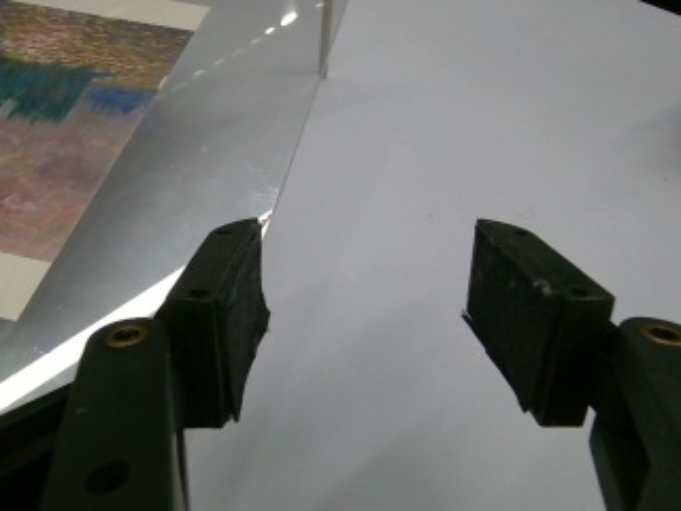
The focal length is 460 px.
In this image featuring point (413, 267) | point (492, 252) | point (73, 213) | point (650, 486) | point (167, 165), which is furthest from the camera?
point (167, 165)

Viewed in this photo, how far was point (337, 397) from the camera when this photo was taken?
0.16m

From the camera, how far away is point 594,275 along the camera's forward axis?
210mm

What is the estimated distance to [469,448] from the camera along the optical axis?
15.1 cm

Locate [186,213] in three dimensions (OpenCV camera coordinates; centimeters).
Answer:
(-7.1, -1.9, 21.0)

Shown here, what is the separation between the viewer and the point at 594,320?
0.07 metres

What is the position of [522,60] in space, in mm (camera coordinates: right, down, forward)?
(142, -152, 359)

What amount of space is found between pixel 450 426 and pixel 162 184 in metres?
0.17

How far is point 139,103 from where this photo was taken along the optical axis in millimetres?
194

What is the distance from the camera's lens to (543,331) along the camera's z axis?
0.256 feet

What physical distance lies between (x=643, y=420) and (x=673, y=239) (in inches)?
8.55

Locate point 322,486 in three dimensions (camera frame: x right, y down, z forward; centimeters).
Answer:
(-0.5, 7.0, 13.9)

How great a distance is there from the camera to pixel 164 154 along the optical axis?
0.24 m

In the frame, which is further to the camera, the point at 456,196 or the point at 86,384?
the point at 456,196

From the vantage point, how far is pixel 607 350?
0.248ft

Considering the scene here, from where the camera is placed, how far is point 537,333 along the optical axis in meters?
0.08

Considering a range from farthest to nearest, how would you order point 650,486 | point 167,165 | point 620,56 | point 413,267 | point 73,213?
point 620,56 → point 167,165 → point 413,267 → point 73,213 → point 650,486

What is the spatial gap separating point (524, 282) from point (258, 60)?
0.938 feet

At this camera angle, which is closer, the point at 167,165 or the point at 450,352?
the point at 450,352

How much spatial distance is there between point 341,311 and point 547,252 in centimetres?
10.3

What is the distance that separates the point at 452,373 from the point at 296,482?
0.220 ft

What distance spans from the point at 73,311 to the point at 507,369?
156 millimetres

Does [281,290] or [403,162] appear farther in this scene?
[403,162]
